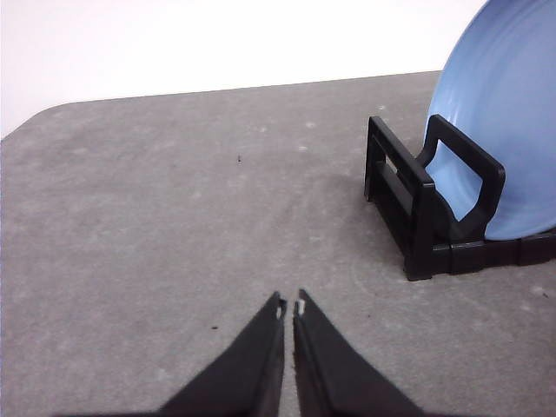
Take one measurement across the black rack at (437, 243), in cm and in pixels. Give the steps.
True span ≈ 11.7 cm
Edge pixels: (447, 122), (468, 271)
Apparent span = sqrt((468 - 447)^2 + (271 - 122)^2) = 150 px
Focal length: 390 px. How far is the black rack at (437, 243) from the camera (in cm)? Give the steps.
Depth = focal length * true span / apparent span = 390 * 11.7 / 150 = 30.4 cm
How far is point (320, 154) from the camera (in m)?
0.459
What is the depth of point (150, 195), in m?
0.406
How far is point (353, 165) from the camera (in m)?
0.430
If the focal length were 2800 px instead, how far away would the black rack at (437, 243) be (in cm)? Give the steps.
Depth = focal length * true span / apparent span = 2800 * 11.7 / 150 = 218.4 cm
